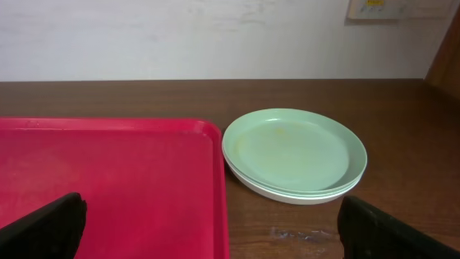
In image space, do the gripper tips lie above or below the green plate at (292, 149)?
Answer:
below
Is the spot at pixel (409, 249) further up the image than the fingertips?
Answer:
nope
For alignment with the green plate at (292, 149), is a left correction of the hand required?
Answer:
nope
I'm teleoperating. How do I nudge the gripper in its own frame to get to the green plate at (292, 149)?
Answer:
right 0.118 m / down 0.144 m / forward 0.261 m
